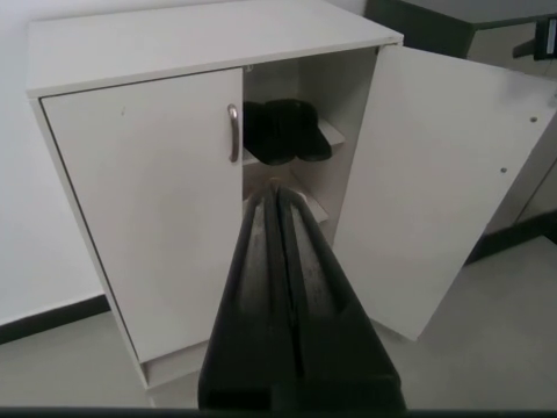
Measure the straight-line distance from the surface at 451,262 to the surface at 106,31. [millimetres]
742 mm
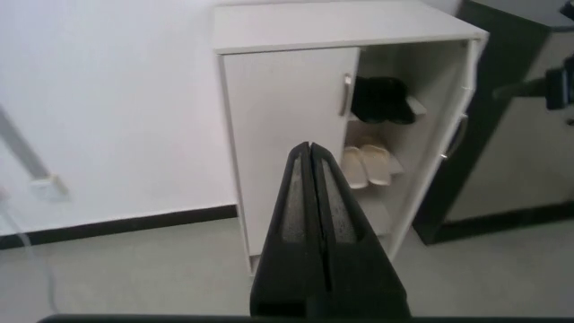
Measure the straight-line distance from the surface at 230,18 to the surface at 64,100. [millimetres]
533 mm
